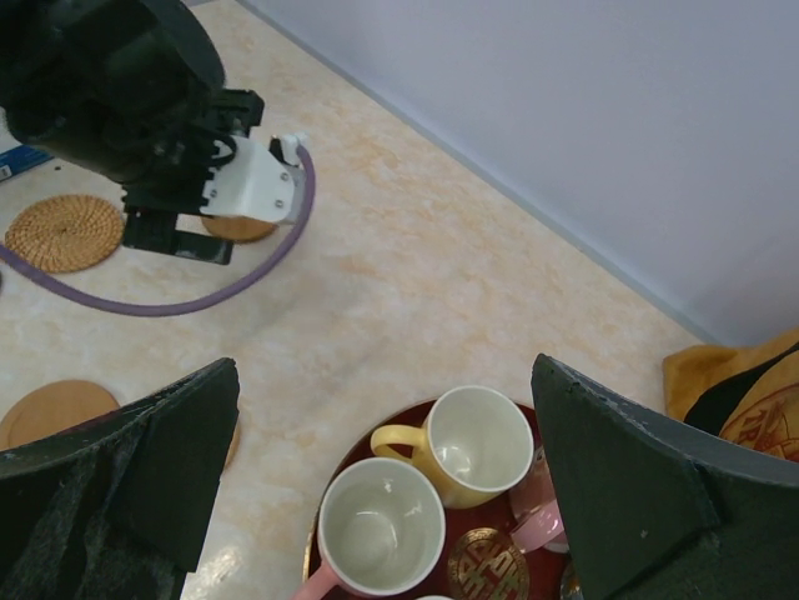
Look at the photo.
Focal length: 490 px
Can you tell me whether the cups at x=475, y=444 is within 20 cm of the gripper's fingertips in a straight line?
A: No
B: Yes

A

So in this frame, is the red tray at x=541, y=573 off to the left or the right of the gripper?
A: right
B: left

A

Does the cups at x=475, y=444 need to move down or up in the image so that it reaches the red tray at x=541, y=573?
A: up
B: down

B

